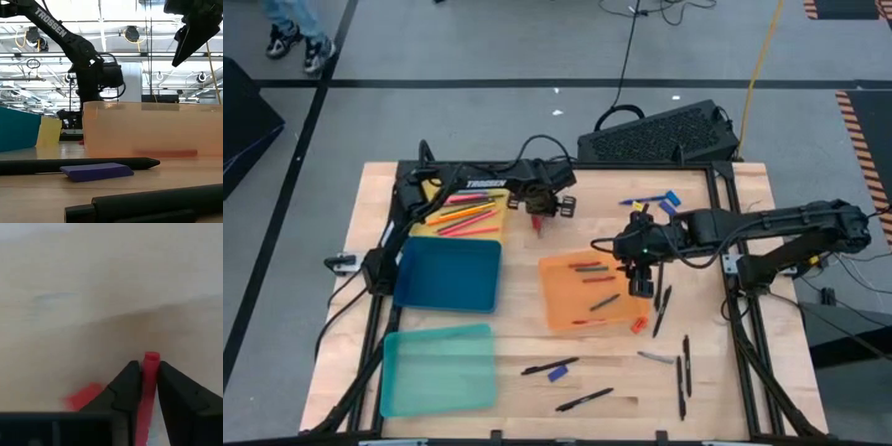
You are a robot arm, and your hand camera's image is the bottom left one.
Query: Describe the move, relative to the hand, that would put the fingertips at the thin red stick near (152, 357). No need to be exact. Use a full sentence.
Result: The hand-frame displacement from the fingertips to the thin red stick near (152, 357) is 0.00 meters right, 0.01 meters up and 0.00 meters back.
